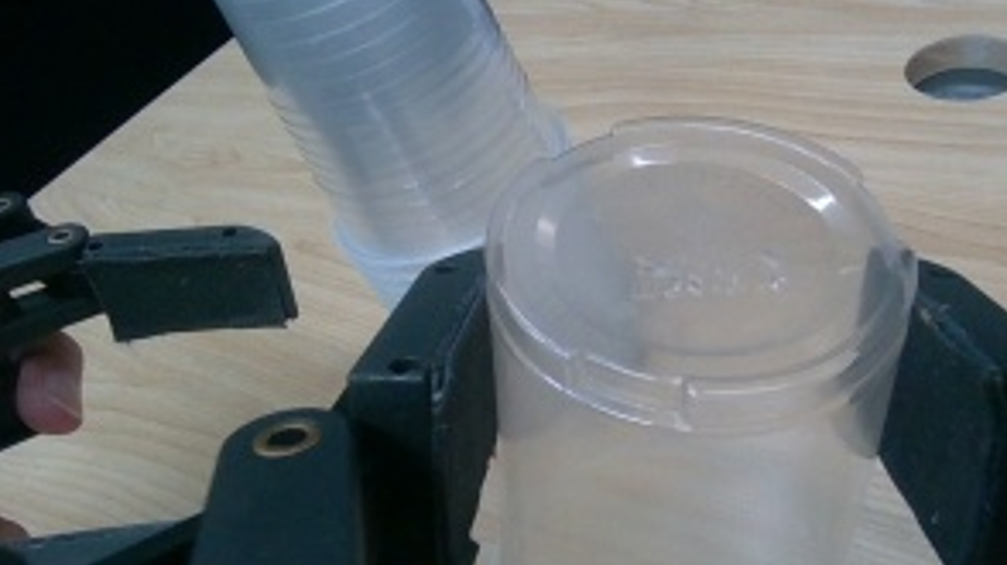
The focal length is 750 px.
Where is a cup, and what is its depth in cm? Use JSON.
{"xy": [703, 272], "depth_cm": 8.8}
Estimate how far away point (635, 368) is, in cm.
7.6
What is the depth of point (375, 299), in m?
0.328
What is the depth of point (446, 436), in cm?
7.4
